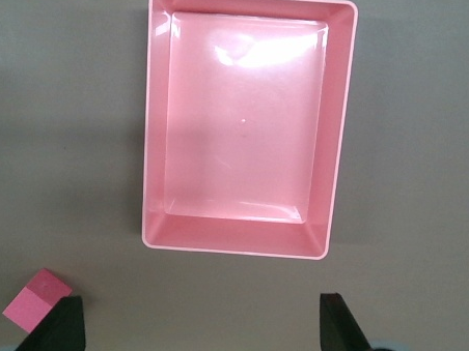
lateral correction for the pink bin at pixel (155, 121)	left 8.4 centimeters
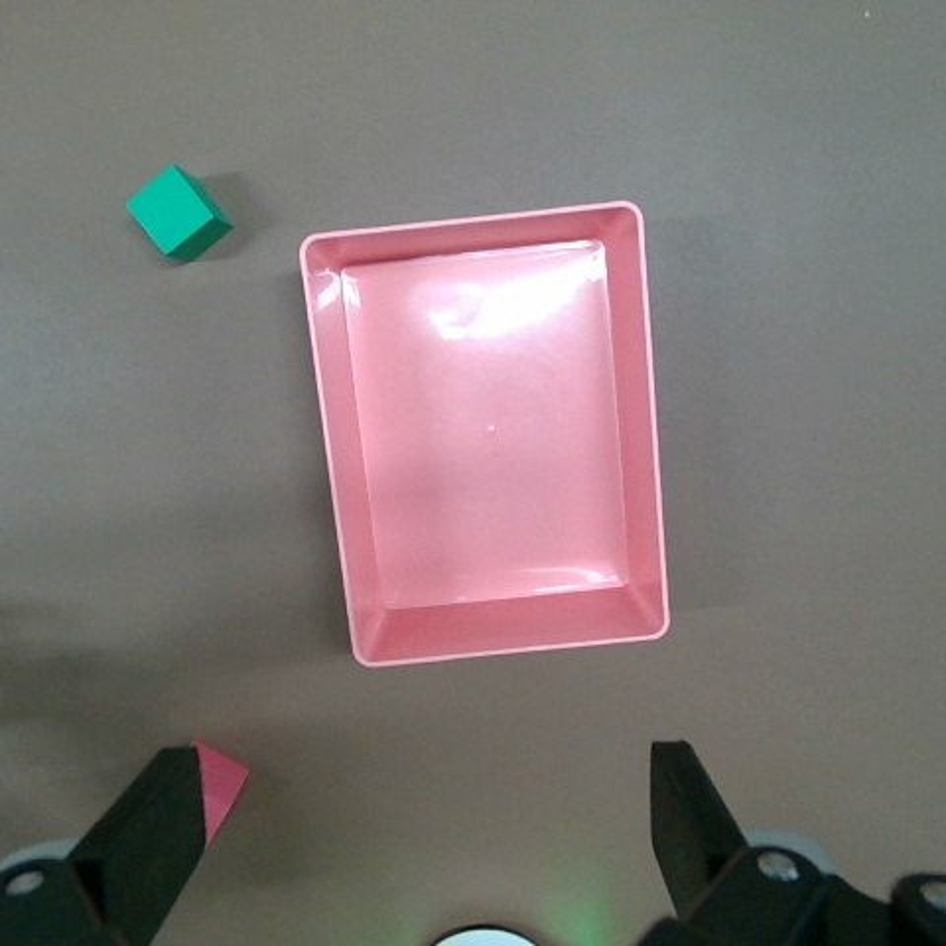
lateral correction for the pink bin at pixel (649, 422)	right 14.2 centimeters
